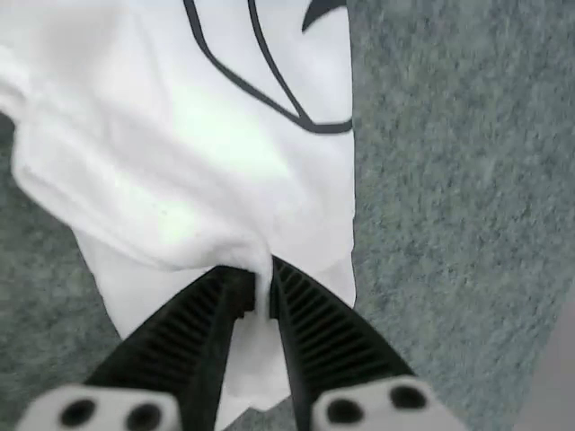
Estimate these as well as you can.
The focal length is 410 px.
Input: How far into the scene is point column 468, row 345, counting from the camera? (Unit: cm) Tell me briefly.
Output: 27.6 cm or so.
Input: Measured from the camera, is point column 69, row 365 farther than point column 361, row 399? Answer yes or no.
Output: yes
Input: Which has the lower depth value, point column 486, row 405 or point column 78, row 278? Tell me briefly.
Output: Point column 78, row 278 is closest.
Input: How far back from the lens is point column 19, row 317? (Unit: cm) Tell me briefly.
Output: It's roughly 15.9 cm from the lens.
